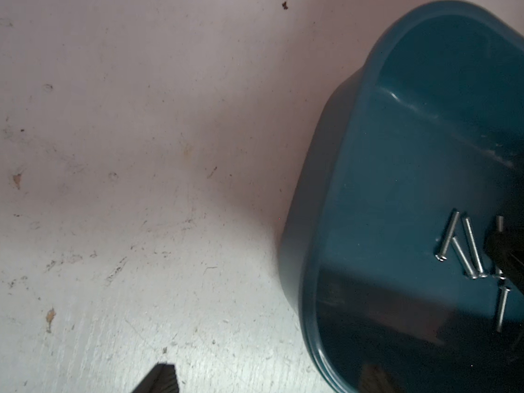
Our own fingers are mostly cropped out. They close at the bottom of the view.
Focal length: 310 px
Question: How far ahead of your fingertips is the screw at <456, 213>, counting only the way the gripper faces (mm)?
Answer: about 125 mm

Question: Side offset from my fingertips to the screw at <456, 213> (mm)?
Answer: right: 130 mm

